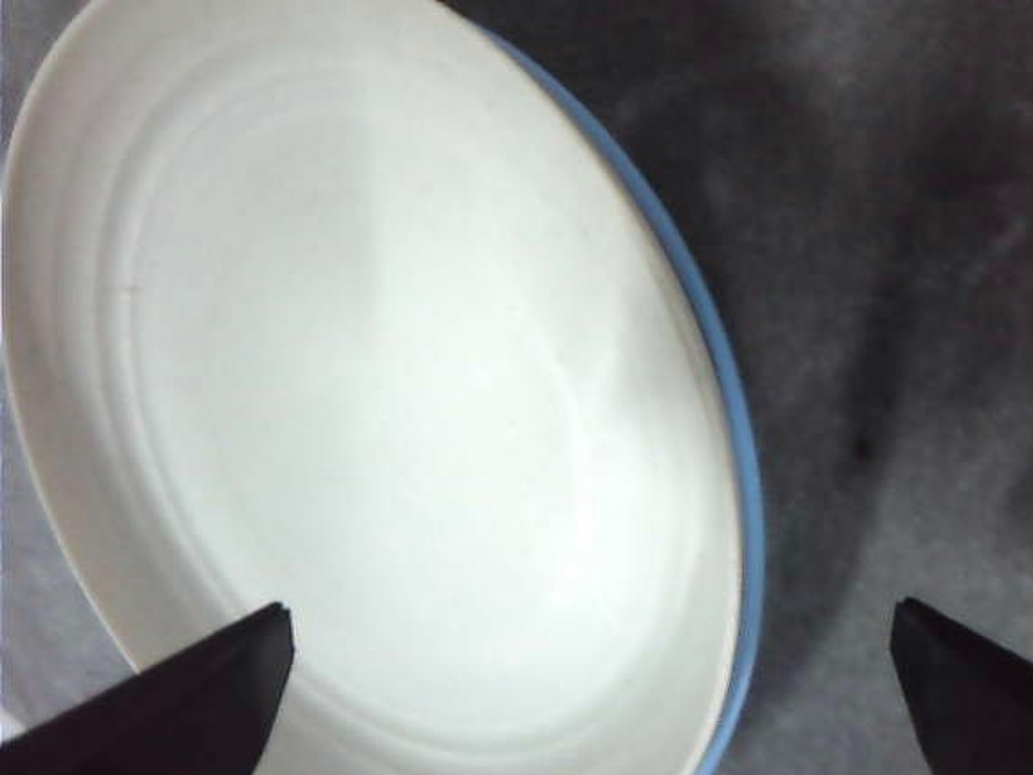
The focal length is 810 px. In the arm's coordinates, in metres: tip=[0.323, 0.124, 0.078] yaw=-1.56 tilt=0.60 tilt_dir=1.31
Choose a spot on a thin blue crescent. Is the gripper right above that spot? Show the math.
Thin blue crescent: pixel (752, 515)
Where the gripper would land: (718, 545)
Error right in the picture ≈ 0.007 m
Error up in the picture ≈ 0.008 m
Picture right, in the arm's axes = (cos(yaw), sin(yaw)) = (cos(-1.56), sin(-1.56)) = (0.011, -1.000)
Picture up, in the arm's axes = (-sin(yaw), cos(yaw)) = (1.000, 0.011)
Move = error right × picture right + error up × picture up = 0.007 × (0.011, -1.000) + 0.008 × (1.000, 0.011) = (0.008, -0.007) m
Goal = tip + move = (0.323, 0.124) + (0.008, -0.007) = (0.331, 0.117) m
Distance to move = √(0.008² + (-0.007)²) = 0.011 m
Lined up (within 0.02 m)? 0.011 < 0.02, so yes
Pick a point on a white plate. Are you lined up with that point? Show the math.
White plate: pixel (381, 416)
Where the gripper would land: (718, 545)
Error right in the picture ≈ -0.091 m
Error up in the picture ≈ 0.014 m
Picture right, in the arm's axes = (cos(yaw), sin(yaw)) = (cos(-1.56), sin(-1.56)) = (0.011, -1.000)
Picture up, in the arm's axes = (-sin(yaw), cos(yaw)) = (1.000, 0.011)
Move = error right × picture right + error up × picture up = -0.091 × (0.011, -1.000) + 0.014 × (1.000, 0.011) = (0.013, 0.091) m
Goal = tip + move = (0.323, 0.124) + (0.013, 0.091) = (0.336, 0.215) m
Distance to move = √(0.013² + 0.091²) = 0.092 m
Lined up (within 0.02 m)? 0.092 ≥ 0.02, so no
